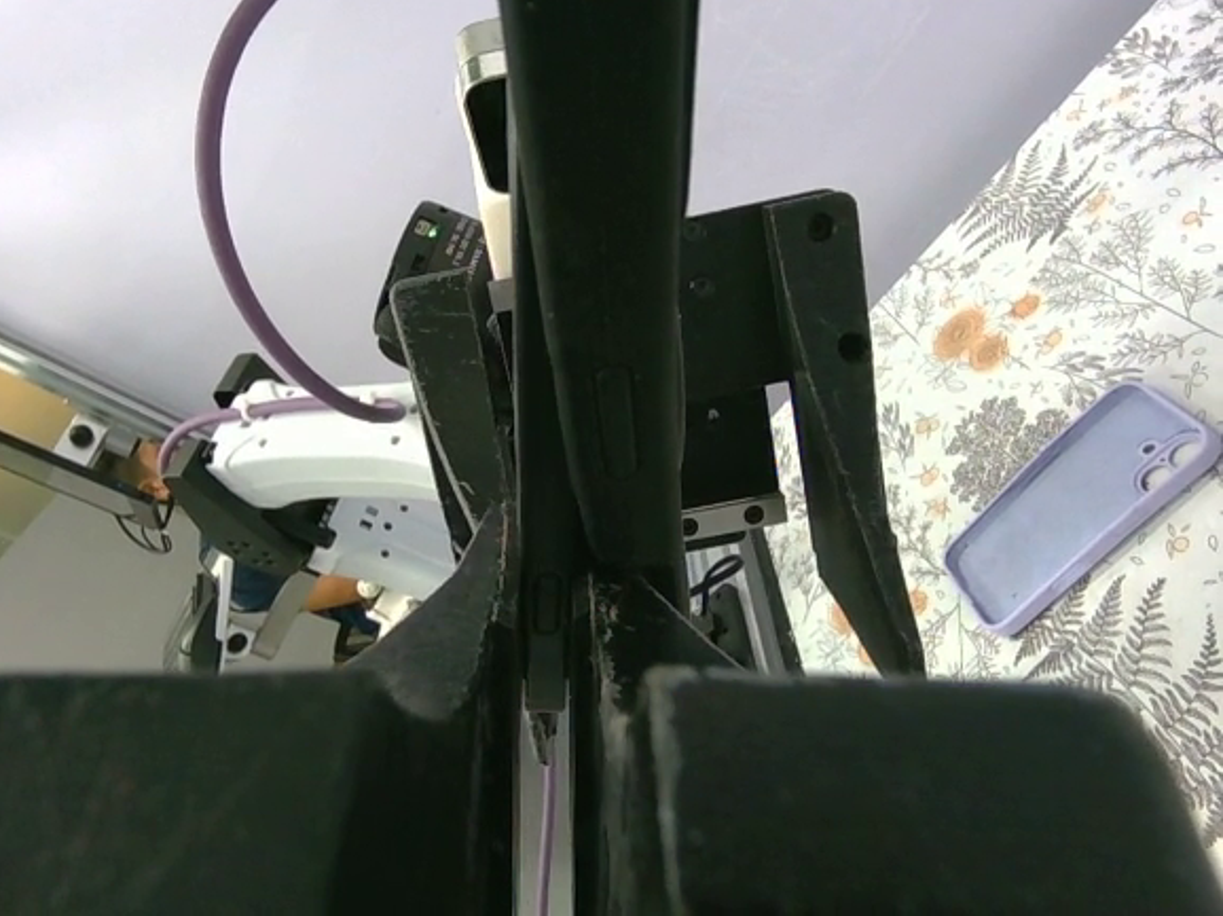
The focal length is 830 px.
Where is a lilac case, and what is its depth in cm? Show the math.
Position in the image: (1135, 449)
Endpoints: (967, 595), (1181, 409)
Size in the image = √((1181 − 967)² + (595 − 409)²) = 284 px
True size ≈ 15.1 cm
Distance from the camera = focal length × true size / size in the image = 830 × 15.1 / 284 = 44.1 cm
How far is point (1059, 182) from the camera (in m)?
0.600
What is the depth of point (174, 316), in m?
0.821
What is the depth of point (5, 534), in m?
2.399
